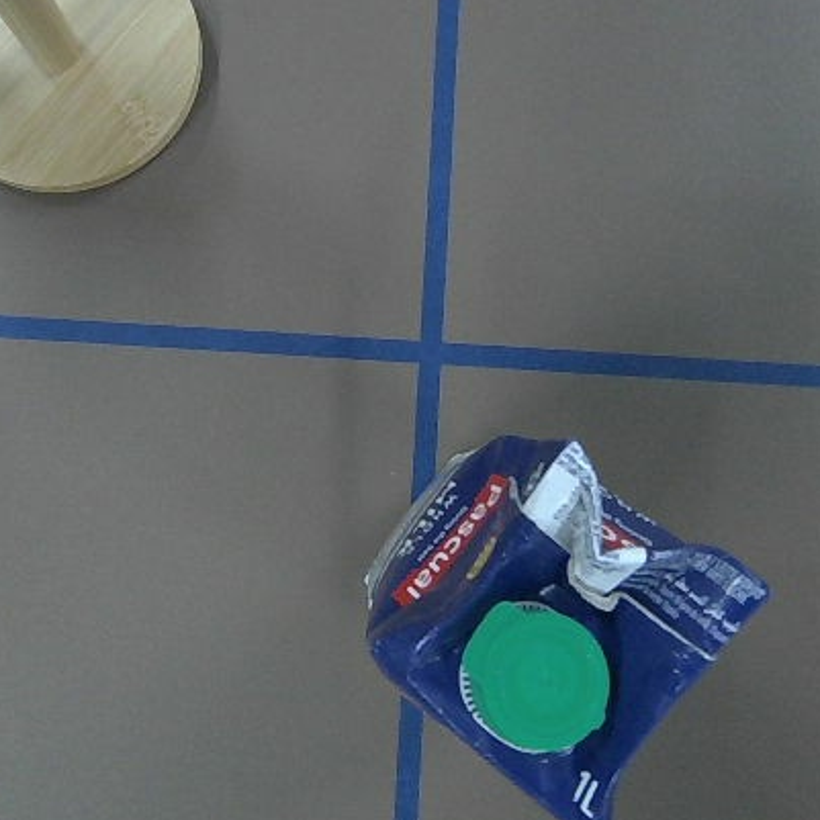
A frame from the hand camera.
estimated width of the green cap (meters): 0.034
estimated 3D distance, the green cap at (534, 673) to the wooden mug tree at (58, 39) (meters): 0.323
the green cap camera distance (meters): 0.210
